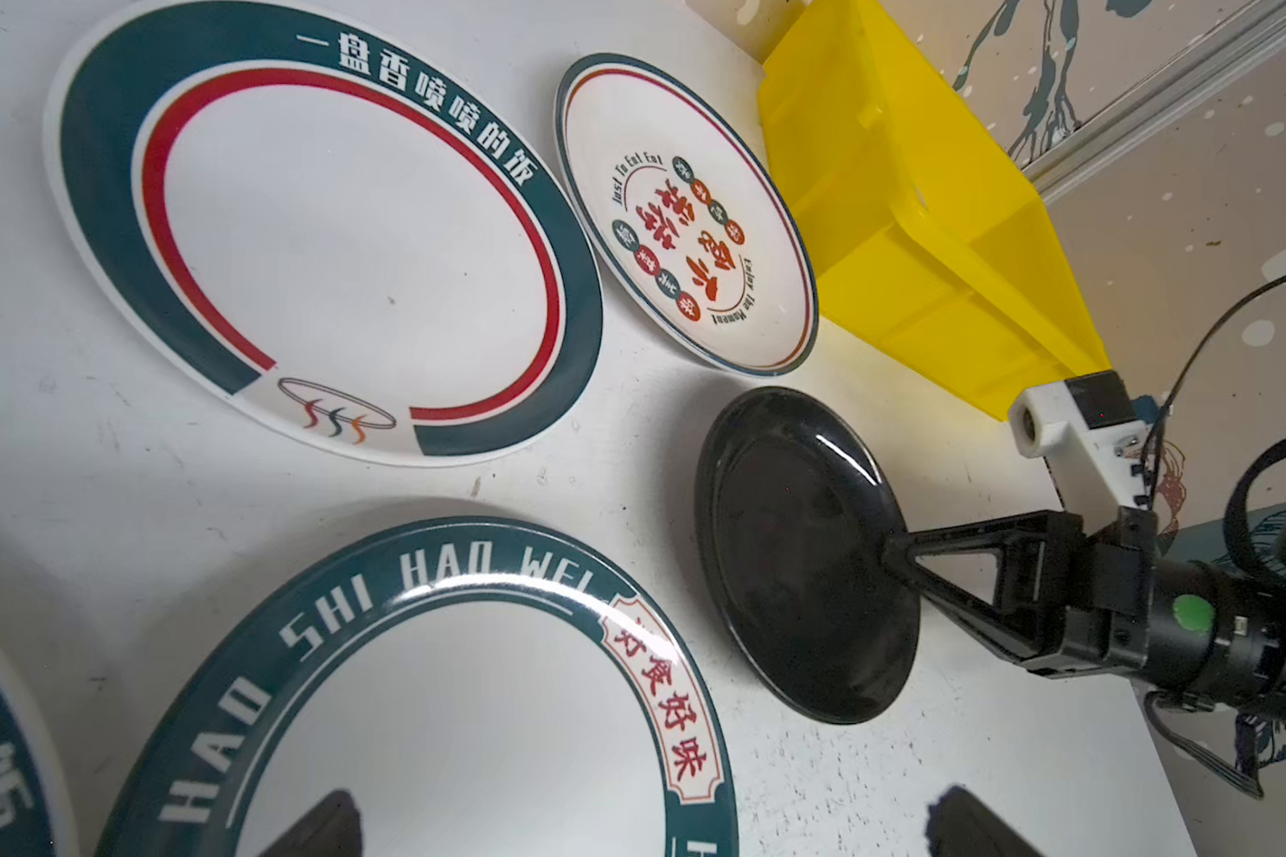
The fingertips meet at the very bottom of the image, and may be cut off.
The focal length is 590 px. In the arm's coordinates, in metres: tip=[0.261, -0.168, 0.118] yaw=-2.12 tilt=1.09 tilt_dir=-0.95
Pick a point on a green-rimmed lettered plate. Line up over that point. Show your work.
Green-rimmed lettered plate: at (445, 788)
Spot straight below the gripper: (414, 823)
Error right in the picture ≈ 0.007 m
Error up in the picture ≈ 0.009 m
Picture right, in the arm's axes = (cos(yaw), sin(yaw)) = (cos(-2.12), sin(-2.12)) = (-0.522, -0.853)
Picture up, in the arm's axes = (-sin(yaw), cos(yaw)) = (0.853, -0.522)
Move = error right × picture right + error up × picture up = 0.007 × (-0.522, -0.853) + 0.009 × (0.853, -0.522) = (0.004, -0.011) m
New position = tip + move = (0.261, -0.168) + (0.004, -0.011) = (0.265, -0.179) m
Length of the move = √(0.004² + (-0.011)²) = 0.012 m
Lined up already (within 0.02 m)? 0.012 < 0.02, so yes
